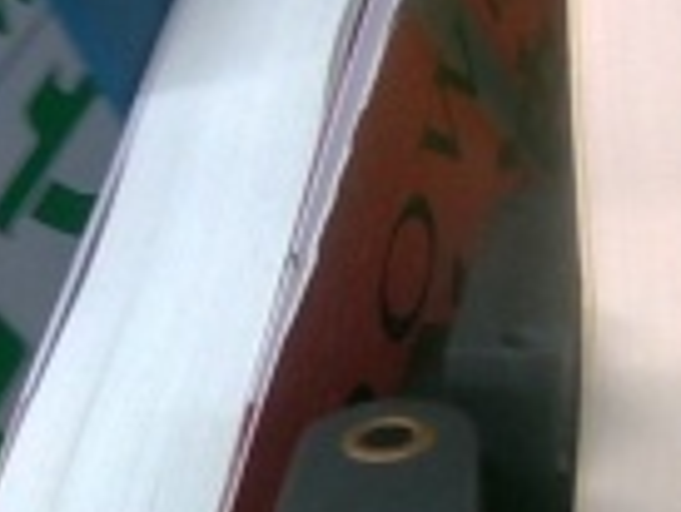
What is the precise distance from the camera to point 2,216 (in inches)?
5.45

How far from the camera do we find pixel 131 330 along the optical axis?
0.08m

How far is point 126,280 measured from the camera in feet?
0.27

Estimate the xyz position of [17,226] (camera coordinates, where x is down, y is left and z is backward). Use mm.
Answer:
(-4, 36, -140)

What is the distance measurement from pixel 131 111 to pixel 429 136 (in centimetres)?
2.4

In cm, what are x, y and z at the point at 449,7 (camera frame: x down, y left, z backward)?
(-2.2, -1.0, -9.3)

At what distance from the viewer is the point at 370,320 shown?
0.07m

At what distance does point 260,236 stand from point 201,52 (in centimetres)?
2.0

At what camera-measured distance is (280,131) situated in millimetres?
84

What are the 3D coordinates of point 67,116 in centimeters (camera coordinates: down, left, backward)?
(-1.7, 3.2, -14.2)

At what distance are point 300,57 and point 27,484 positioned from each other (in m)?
0.04

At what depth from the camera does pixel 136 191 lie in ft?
0.28

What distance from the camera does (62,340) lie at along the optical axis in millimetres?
83

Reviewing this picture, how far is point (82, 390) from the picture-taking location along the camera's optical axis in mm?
80

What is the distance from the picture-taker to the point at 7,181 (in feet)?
0.45
